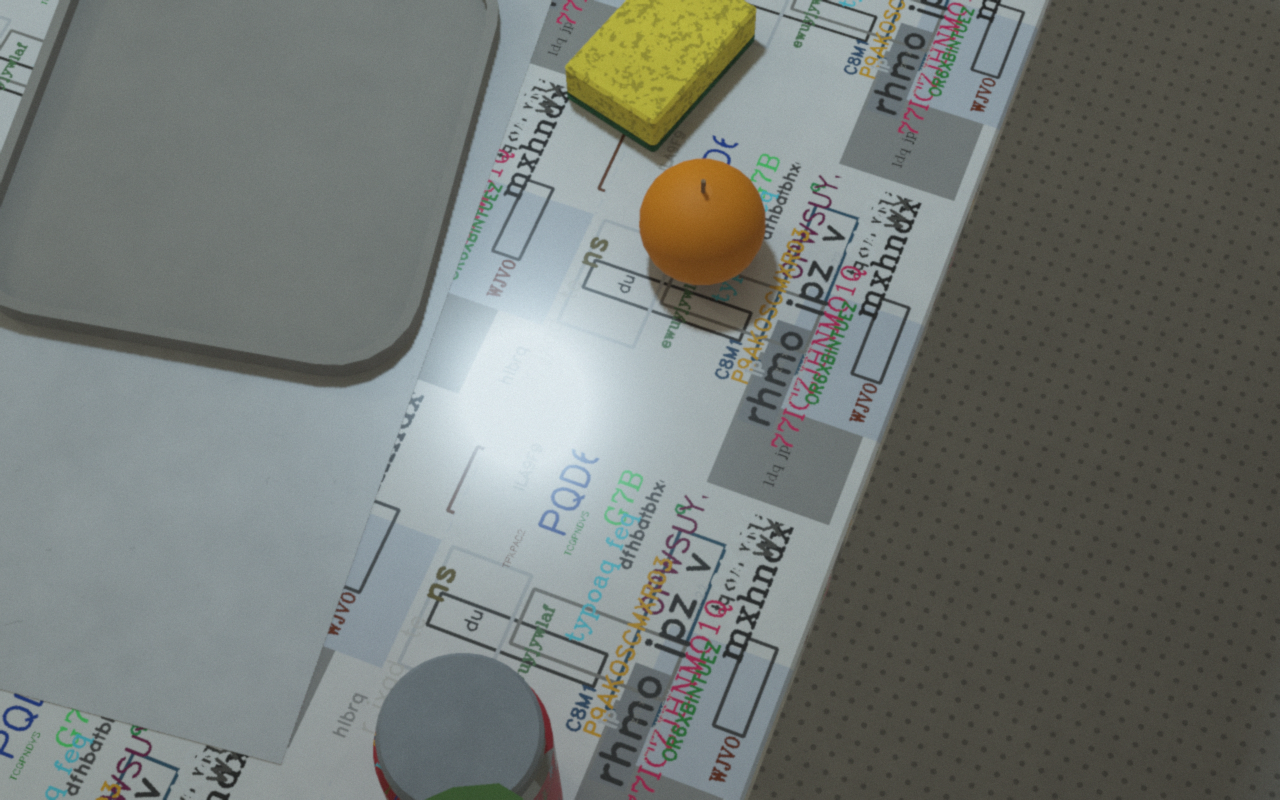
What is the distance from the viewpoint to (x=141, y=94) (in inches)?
48.00

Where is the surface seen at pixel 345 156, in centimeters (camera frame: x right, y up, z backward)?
(-16.3, 13.4, -120.0)

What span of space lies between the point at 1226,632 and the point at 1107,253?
0.38 m

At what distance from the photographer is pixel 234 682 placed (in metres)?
1.07

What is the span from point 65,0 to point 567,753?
52.6 centimetres

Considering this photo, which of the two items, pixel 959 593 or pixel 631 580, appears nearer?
pixel 631 580

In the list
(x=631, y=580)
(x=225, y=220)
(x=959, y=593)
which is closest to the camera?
(x=631, y=580)

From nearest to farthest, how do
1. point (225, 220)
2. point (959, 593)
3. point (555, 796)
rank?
1. point (555, 796)
2. point (225, 220)
3. point (959, 593)

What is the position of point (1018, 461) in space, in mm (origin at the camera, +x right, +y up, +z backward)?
(338, -55, -1940)

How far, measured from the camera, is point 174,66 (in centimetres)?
122.7

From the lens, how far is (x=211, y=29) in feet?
4.06

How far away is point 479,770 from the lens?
911 millimetres

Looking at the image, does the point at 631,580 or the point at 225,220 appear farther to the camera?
the point at 225,220

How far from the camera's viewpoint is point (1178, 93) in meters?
2.11

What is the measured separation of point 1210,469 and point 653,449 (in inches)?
37.53

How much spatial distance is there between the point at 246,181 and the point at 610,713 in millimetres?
364

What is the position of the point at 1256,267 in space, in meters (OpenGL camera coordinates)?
(0.574, 0.123, -2.023)

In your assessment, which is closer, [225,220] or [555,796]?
[555,796]

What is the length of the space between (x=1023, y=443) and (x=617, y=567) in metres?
0.92

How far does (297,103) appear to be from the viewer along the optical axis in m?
1.22

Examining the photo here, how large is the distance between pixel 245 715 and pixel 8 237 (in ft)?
1.01

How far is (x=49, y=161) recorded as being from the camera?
3.939 feet

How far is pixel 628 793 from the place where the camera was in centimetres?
104.5
